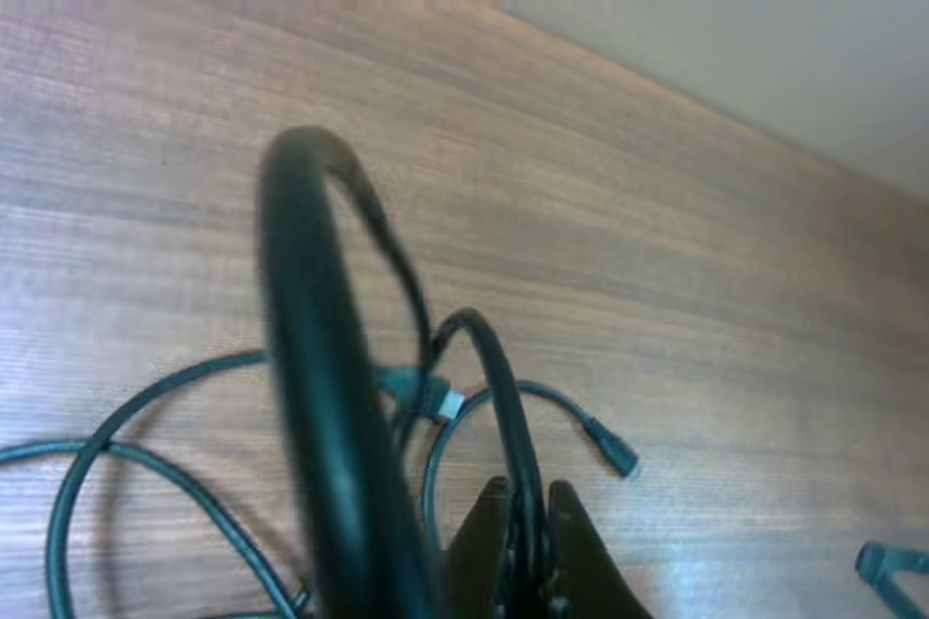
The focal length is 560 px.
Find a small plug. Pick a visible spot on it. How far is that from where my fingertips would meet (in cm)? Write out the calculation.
Where the fingertips would meet: at (528, 508), depth ≈ 9.5 cm
Small plug: at (620, 454), depth ≈ 33.3 cm
Forward = object depth - fingertip depth = 33.3 - 9.5 = 23.8 cm
Right of the fingertips ≈ 5.2 cm
Down from the fingertips ≈ 5.2 cm
Straight-line distance = √(forward² + right² + down²) = √(23.8² + 5.2² + 5.2²) = 24.9 cm
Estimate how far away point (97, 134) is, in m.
0.26
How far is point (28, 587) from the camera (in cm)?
19.3
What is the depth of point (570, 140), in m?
0.42
